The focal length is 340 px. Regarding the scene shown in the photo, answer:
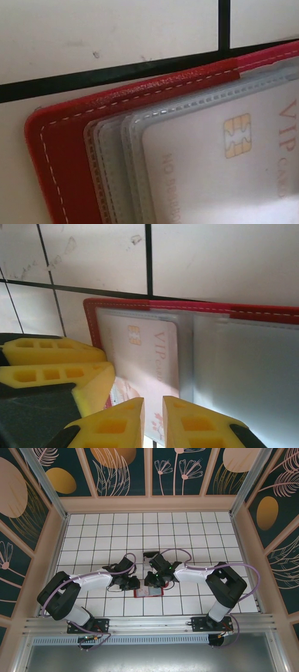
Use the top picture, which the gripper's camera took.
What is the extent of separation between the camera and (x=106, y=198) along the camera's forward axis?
0.085 m

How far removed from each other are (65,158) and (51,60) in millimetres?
23

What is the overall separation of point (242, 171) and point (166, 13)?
48 millimetres

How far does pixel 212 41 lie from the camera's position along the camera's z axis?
93 millimetres

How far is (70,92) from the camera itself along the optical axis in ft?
0.260

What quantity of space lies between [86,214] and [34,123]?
27 millimetres

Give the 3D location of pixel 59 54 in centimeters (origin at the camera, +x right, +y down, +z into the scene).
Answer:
(-2.0, -1.3, 7.6)

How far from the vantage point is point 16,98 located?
74 mm

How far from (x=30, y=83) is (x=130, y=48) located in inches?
0.98

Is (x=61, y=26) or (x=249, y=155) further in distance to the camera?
(x=249, y=155)

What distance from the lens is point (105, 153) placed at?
8.1 cm

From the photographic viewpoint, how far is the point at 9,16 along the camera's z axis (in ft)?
0.228

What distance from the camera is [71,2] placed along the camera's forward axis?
74 millimetres

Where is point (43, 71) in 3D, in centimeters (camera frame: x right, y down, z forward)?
(-2.3, -0.9, 7.5)

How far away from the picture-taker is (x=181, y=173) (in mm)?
87

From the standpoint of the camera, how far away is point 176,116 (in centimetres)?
8.2

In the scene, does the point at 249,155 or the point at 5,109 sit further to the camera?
the point at 249,155

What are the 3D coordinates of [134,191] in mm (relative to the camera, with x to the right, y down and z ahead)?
(-4, 20, 85)

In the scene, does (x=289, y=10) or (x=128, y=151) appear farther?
(x=289, y=10)

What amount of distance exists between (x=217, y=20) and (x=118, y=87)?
0.108ft
